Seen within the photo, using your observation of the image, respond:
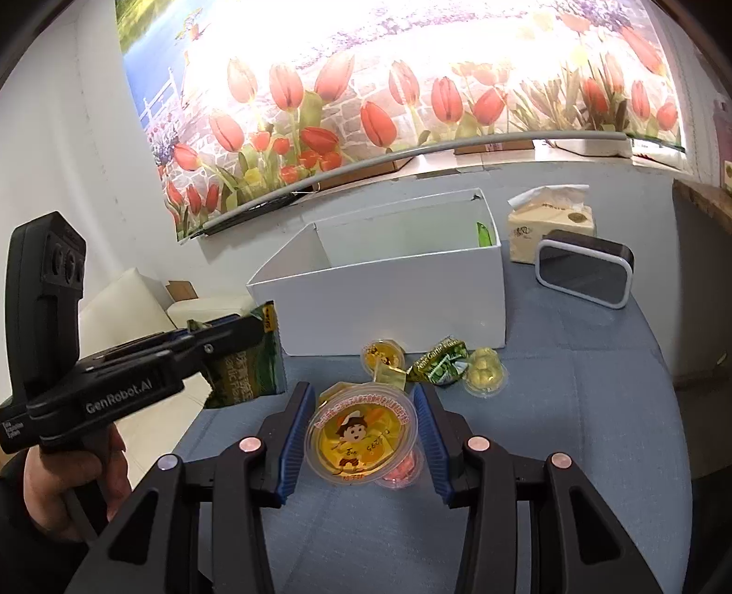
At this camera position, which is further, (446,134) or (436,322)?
(446,134)

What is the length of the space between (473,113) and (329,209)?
0.401m

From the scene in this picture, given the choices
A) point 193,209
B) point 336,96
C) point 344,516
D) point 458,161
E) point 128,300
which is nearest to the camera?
point 344,516

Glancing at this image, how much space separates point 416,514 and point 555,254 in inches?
12.87

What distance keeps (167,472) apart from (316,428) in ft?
0.219

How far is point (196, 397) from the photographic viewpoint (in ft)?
2.537

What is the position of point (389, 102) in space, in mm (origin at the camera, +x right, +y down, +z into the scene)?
(47, -384, 466)

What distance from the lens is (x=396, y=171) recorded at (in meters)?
0.639

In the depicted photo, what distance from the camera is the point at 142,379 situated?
86mm

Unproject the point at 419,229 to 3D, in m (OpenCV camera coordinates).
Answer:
(0.085, -0.107, 0.439)

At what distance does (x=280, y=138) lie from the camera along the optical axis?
1.843ft

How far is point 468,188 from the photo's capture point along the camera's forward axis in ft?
1.739

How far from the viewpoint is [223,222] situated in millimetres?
765

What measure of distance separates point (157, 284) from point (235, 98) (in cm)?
109.0

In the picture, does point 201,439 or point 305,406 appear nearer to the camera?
point 305,406

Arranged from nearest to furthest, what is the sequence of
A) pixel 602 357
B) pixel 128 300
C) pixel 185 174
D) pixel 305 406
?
pixel 305 406 < pixel 602 357 < pixel 185 174 < pixel 128 300

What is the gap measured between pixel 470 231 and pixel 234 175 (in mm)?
593

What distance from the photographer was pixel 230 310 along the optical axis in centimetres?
91.5

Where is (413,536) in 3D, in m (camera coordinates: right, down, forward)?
(0.036, 0.175, 0.154)

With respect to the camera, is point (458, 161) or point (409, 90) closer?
point (409, 90)

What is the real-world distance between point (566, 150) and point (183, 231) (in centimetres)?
111.0

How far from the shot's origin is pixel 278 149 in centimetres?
57.9

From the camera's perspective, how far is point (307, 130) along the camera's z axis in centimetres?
54.0
